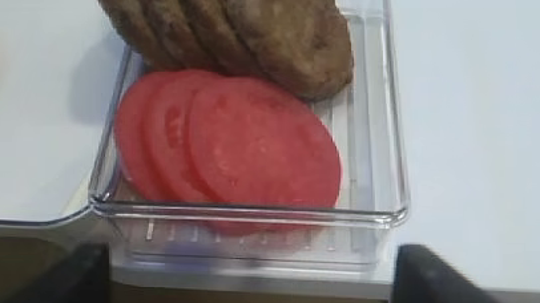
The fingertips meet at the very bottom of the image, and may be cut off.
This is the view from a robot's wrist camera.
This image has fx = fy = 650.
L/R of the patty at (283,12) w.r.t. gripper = Right
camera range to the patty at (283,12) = 33.9 cm
